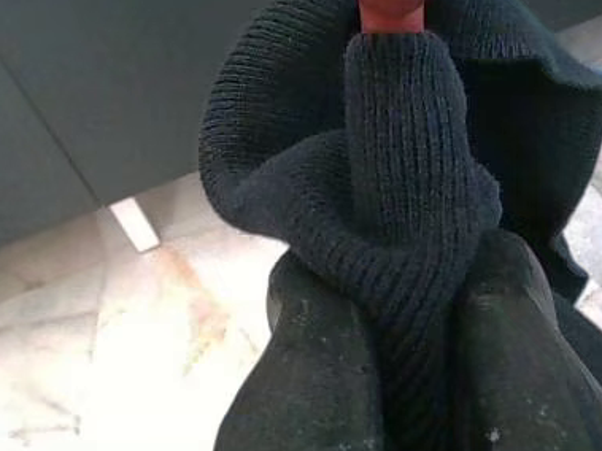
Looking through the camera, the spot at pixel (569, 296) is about 13 cm away.
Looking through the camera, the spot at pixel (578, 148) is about 10 cm away.
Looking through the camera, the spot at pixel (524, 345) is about 6 cm away.
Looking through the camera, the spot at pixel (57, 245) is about 106 cm away.
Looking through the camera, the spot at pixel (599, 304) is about 83 cm away.
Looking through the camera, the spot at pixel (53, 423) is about 87 cm away.
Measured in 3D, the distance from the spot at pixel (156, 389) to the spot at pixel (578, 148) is 84 cm.
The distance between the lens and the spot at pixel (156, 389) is 87 cm.
